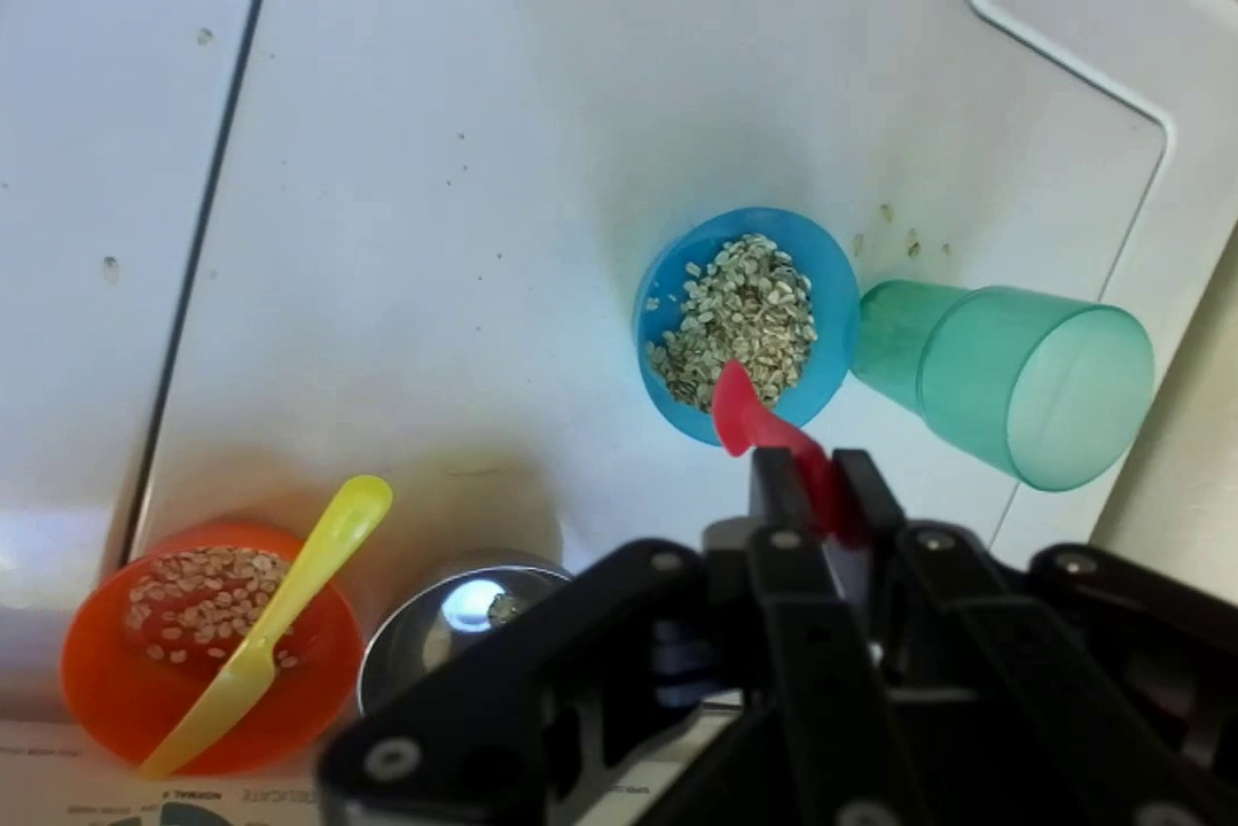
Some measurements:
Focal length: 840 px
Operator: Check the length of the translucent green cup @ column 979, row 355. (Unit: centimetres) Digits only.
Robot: 14.2
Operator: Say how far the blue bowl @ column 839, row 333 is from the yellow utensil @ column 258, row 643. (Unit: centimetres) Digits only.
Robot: 31.7
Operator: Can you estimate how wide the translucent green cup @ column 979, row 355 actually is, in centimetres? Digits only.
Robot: 8.1
